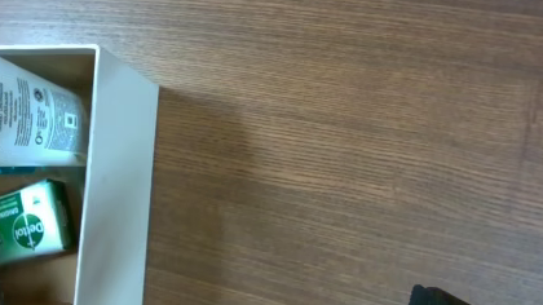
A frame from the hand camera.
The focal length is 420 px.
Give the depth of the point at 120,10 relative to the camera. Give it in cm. 34.3
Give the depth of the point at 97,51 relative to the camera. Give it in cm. 23.0
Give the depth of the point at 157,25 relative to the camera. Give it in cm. 33.9
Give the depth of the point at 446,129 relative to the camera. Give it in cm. 31.1
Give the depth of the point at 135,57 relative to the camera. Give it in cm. 33.8
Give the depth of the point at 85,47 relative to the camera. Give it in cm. 23.3
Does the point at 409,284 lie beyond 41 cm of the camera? No.
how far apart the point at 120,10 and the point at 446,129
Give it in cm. 27.2
